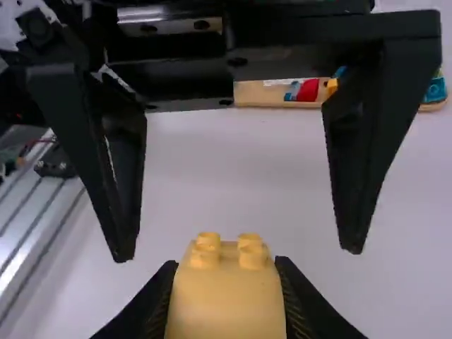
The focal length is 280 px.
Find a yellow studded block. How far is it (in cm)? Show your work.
Position in the image: (227, 294)
Edges: (173, 285), (280, 285)
Size in pixels = 280 − 173 = 107 px
Real size ≈ 3.0 cm
Distance = focal length × real size ÷ size in pixels = 280 × 3.0 ÷ 107 = 7.9 cm
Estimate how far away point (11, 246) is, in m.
0.350
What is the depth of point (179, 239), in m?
0.346
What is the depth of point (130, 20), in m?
0.096
